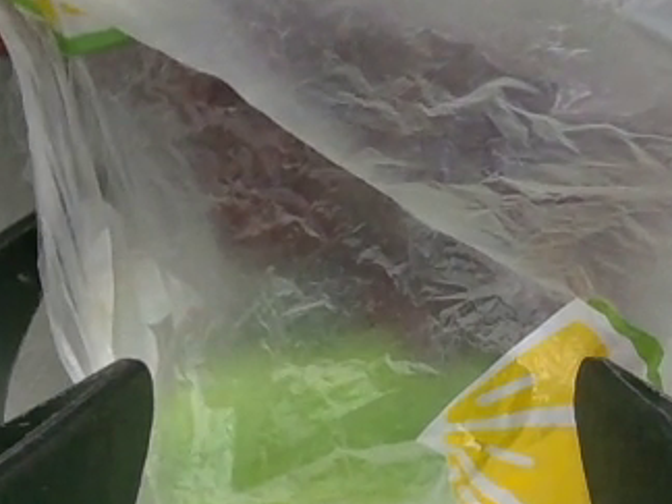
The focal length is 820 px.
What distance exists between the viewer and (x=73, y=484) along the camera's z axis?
11.1 cm

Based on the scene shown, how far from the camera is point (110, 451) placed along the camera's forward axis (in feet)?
0.413

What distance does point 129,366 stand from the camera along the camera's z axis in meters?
0.139

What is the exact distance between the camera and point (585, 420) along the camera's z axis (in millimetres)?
140

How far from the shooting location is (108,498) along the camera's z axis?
0.125 m

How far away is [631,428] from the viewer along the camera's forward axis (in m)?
0.115

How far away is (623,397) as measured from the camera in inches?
4.74

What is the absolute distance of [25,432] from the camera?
4.16 inches
